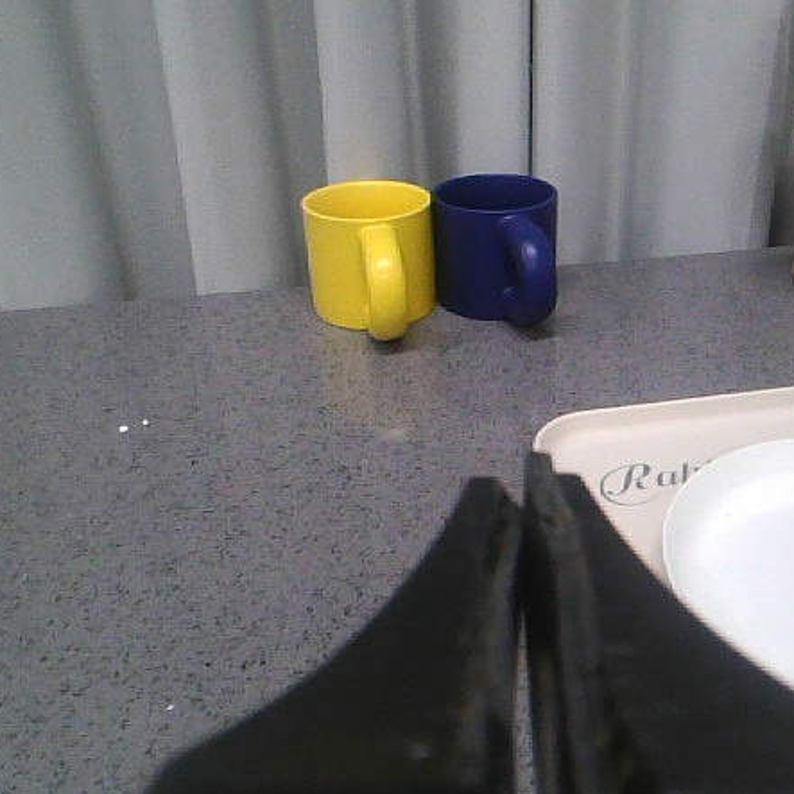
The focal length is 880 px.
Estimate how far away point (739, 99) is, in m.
0.662
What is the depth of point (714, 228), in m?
0.713
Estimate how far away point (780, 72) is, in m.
0.655
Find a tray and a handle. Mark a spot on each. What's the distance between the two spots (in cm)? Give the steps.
Tray: pixel (635, 454), depth: about 46.5 cm
Handle: pixel (377, 239), depth: about 56.0 cm
Gap in the image plane: about 19.6 cm
Depth gap = 56.0 - 46.5 = 9.5 cm
Total distance = sqrt(gap in the image plane^2 + depth gap^2) = sqrt(19.6^2 + 9.5^2) = 21.8 cm
